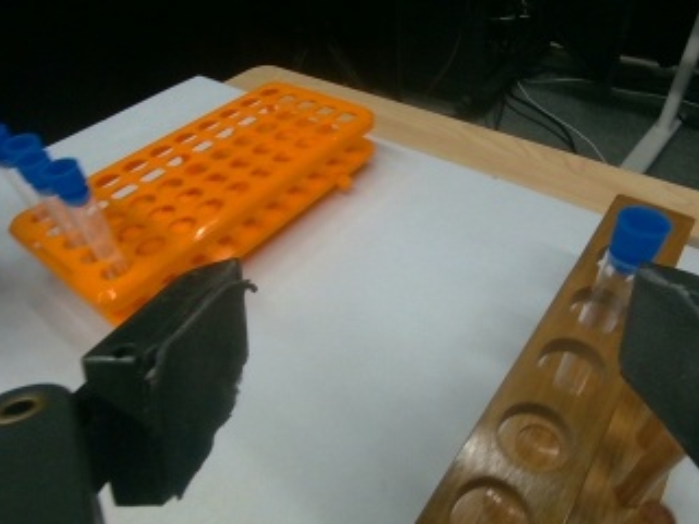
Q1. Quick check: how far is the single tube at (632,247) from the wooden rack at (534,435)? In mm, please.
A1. 68

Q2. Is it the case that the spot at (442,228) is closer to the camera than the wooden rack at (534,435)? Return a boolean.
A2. false

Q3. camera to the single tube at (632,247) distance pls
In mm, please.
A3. 147

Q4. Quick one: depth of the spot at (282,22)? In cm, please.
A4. 150.8

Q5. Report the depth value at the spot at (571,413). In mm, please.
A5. 146

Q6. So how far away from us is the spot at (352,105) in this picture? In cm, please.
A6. 38.8

